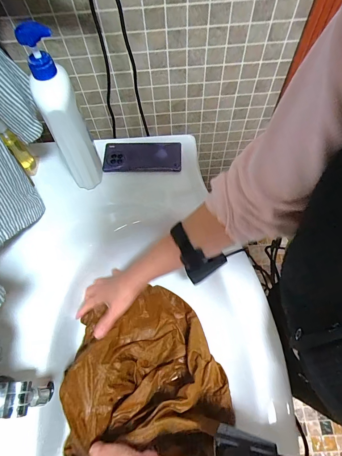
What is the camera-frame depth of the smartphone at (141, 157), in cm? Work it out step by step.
Opposite edges: (103, 157), (181, 156)
True span across the line of sight ≈ 16.6 cm
Span in the image = sqrt((181 - 103)^2 + (157 - 156)^2) = 78 px
Focal length ≈ 280 px
Distance from the camera = focal length * true span / span in the image = 280 * 16.6 / 78 = 59.6 cm
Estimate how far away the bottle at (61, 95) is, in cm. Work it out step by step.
Opposite edges: (25, 21), (90, 189)
True span across the line of sight ≈ 30.0 cm
Span in the image = sqrt((90 - 25)^2 + (189 - 21)^2) = 180 px
Distance from the camera = focal length * true span / span in the image = 280 * 30.0 / 180 = 46.7 cm
